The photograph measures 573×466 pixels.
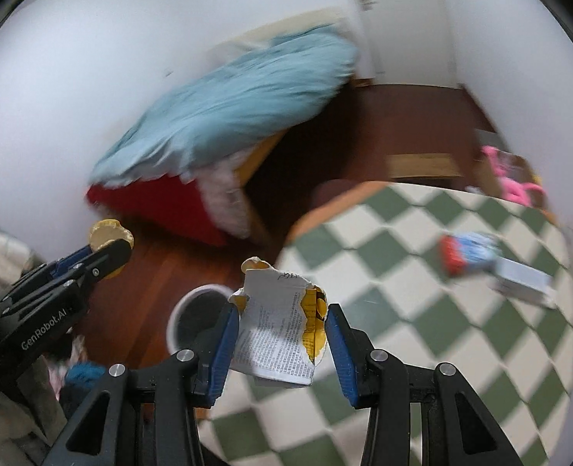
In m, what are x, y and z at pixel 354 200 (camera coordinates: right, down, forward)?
(0.130, -0.062, 0.446)

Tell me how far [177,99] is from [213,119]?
1296 millimetres

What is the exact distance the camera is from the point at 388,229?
1.245 feet

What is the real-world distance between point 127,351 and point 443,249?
1318mm

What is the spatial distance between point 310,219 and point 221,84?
1.628 metres

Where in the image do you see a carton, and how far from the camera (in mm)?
(469, 252), 267 mm

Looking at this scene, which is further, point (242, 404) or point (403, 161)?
point (403, 161)

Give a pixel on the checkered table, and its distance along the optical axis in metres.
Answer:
[457, 333], 0.235 metres

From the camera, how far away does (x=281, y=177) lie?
133.3 cm

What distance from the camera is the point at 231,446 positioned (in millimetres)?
226

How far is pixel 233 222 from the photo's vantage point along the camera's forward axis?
2.672ft

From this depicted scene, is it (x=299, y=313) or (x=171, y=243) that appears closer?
(x=299, y=313)

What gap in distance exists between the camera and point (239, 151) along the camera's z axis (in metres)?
0.725

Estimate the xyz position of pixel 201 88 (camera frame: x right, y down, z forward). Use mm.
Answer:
(-662, -1162, 1576)

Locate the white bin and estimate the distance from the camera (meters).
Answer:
[191, 318], 0.651 meters

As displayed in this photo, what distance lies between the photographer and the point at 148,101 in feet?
5.573

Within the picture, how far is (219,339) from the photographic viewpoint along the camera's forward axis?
84 mm

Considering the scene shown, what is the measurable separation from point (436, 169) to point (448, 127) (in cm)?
88.7

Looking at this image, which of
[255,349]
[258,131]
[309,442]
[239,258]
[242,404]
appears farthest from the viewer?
[239,258]

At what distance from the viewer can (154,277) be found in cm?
116.0
